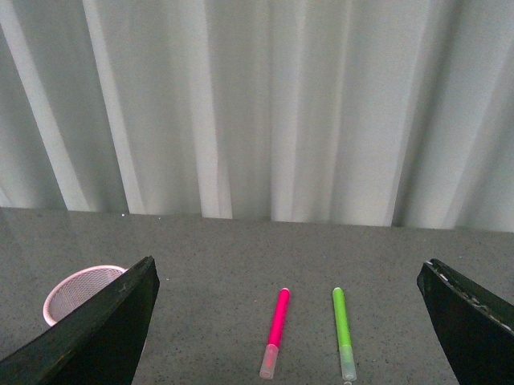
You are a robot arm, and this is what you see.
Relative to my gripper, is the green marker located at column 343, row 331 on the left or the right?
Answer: right
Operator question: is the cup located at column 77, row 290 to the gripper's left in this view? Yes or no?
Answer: Yes.
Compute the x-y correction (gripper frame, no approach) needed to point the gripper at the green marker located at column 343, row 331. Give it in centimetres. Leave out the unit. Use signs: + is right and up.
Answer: 10.0, -27.8
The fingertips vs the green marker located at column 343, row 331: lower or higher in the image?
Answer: Higher.
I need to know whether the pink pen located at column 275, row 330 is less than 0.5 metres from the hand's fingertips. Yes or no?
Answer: Yes.
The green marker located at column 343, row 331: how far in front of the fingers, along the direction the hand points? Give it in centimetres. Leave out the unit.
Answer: 18.6
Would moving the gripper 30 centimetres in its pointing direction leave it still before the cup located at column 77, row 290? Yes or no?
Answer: No.
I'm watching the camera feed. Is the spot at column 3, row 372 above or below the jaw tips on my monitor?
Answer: Below.
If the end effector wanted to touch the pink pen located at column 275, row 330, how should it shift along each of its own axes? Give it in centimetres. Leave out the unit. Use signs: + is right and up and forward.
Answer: 1.5, -28.0, 18.9
